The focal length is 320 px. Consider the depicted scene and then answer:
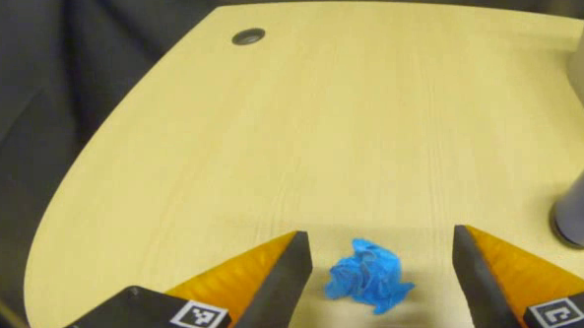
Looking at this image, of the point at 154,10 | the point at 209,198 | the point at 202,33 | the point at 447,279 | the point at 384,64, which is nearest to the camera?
the point at 447,279

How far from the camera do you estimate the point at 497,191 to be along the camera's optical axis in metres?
0.227

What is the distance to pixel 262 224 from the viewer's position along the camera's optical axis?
10.00 inches

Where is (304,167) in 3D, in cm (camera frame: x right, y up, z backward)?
(1.1, -0.4, -28.3)

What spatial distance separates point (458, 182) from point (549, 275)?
6.68 inches

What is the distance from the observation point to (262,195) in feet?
0.891

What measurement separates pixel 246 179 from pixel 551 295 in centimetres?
24.9

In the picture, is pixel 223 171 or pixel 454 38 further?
pixel 454 38

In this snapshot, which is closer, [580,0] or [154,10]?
[580,0]

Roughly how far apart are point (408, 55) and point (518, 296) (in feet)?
1.207

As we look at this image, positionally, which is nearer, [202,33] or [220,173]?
[220,173]

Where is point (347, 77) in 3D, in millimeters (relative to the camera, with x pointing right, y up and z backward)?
(64, 116, -356)

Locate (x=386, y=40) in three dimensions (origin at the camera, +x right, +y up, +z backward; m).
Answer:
(0.128, 0.196, -0.395)

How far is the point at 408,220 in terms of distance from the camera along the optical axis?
0.232 metres

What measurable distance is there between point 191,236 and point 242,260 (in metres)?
0.140

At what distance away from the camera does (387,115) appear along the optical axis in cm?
30.6

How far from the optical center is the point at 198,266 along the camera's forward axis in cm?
23.8

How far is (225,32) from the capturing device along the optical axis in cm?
48.6

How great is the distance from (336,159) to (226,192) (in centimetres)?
10.6

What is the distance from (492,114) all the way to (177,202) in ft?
1.090

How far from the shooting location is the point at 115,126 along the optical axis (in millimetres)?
369

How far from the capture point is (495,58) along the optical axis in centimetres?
33.4

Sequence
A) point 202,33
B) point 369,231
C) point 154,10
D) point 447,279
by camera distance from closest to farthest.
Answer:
point 447,279 → point 369,231 → point 202,33 → point 154,10
